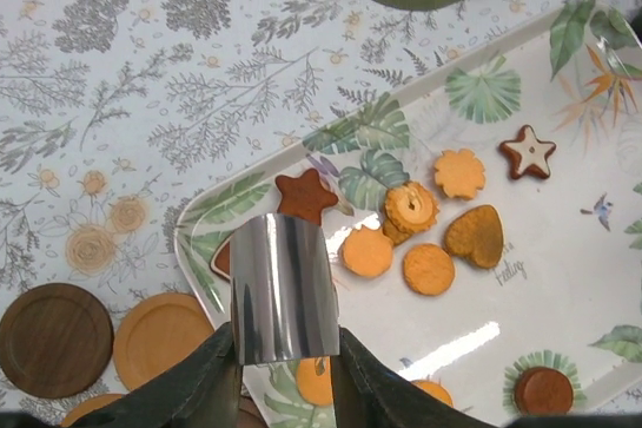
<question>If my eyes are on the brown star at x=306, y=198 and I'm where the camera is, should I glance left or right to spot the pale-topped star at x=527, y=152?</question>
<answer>right</answer>
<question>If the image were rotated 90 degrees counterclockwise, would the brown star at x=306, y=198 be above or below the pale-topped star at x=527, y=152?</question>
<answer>below</answer>
